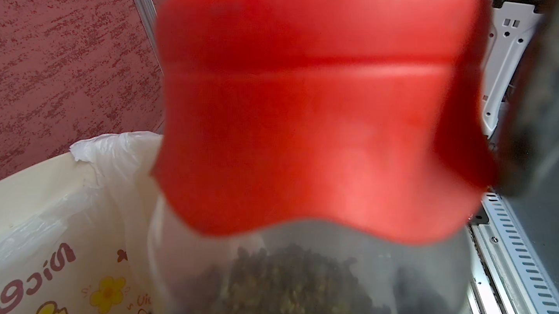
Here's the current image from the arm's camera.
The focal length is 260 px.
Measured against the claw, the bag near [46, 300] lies left.
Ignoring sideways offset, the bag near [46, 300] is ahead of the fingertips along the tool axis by 8.3 cm.
